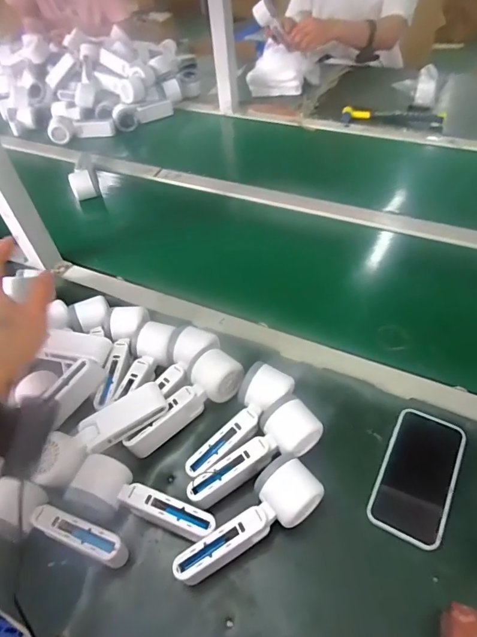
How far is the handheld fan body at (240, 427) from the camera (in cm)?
51.5
